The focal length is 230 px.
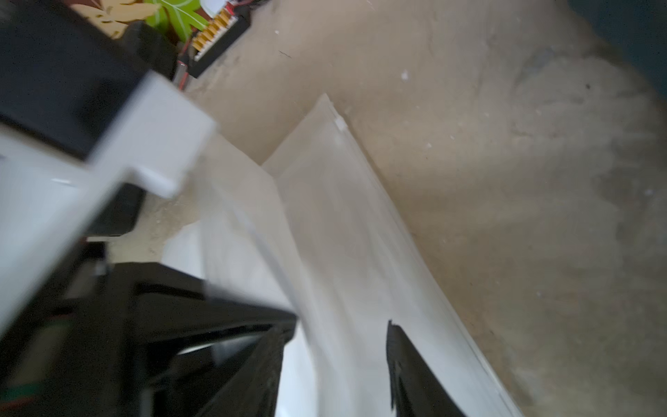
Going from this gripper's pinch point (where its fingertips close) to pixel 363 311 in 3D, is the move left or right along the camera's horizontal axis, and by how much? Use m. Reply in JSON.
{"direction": "right", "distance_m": 0.022}

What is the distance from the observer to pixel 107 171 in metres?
0.065

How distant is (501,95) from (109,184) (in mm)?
207

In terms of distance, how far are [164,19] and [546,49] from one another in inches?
24.51

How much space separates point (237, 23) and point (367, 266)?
0.382 meters

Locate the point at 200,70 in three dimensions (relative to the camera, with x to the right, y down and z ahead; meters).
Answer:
(-0.223, -0.218, 0.397)

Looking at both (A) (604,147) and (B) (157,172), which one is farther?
(A) (604,147)

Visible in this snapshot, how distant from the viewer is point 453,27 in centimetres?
18.4

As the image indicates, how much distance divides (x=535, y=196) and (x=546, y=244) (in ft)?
0.085

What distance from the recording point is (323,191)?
21.0 centimetres

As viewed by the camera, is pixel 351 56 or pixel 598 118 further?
pixel 351 56

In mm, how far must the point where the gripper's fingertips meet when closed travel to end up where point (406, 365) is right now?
32

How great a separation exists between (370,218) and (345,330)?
0.262ft

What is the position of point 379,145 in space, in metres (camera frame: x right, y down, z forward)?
(0.039, -0.048, 0.193)

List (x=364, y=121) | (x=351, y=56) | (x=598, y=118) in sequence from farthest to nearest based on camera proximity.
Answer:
(x=351, y=56)
(x=364, y=121)
(x=598, y=118)

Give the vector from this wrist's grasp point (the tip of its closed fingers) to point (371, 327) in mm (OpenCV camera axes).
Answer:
(27, 27, 68)

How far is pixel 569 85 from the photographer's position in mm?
138

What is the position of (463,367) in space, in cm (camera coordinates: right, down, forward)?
(7.5, 8.5, 13.3)

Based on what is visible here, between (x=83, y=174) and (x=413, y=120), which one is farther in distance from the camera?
(x=413, y=120)

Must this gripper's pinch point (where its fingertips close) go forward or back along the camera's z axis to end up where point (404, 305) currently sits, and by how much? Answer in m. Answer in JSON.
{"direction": "forward", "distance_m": 0.061}

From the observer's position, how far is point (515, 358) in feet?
0.405

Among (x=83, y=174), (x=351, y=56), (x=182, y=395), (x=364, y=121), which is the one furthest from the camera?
(x=351, y=56)

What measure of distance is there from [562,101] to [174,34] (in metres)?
0.655

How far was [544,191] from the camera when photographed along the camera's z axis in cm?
13.3

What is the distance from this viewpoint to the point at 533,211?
0.133 m

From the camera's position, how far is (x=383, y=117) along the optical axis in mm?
197

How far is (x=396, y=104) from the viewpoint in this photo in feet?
0.637
